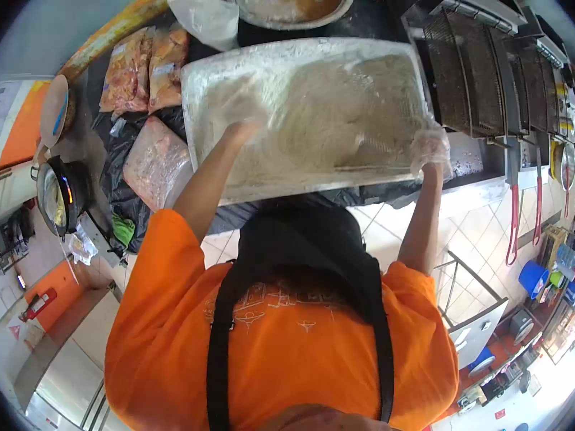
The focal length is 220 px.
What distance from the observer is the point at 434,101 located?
450mm

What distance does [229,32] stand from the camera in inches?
13.90

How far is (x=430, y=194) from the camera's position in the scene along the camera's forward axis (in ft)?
1.178

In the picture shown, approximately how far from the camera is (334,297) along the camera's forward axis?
25.9 cm

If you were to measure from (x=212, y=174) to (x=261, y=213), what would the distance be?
0.260 metres

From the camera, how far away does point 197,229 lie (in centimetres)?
33.6

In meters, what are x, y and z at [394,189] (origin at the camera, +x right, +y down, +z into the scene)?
(0.306, -0.076, 0.581)

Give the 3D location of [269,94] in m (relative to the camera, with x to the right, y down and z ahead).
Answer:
(-0.048, -0.309, 0.504)

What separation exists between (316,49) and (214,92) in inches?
11.32

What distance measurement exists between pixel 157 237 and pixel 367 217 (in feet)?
4.625

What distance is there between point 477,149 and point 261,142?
2.498 feet

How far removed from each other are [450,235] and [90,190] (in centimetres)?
228.0

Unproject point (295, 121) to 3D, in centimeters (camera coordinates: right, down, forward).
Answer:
(1.9, -23.5, 51.5)

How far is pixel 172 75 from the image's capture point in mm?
435

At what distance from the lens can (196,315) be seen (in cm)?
20.5

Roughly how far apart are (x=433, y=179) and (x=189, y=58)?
0.645m

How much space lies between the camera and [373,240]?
58.46 inches

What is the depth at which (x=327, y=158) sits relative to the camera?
517 millimetres
